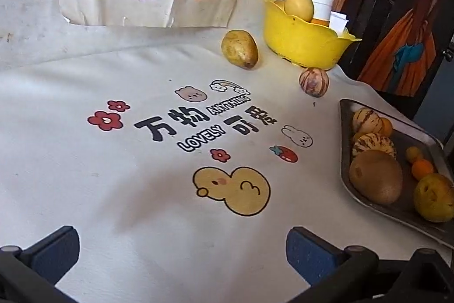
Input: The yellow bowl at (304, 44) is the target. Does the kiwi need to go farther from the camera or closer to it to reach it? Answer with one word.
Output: farther
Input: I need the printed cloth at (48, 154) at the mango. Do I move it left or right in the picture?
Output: right
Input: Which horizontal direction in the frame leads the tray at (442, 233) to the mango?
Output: left
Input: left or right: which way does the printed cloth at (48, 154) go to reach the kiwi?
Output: right
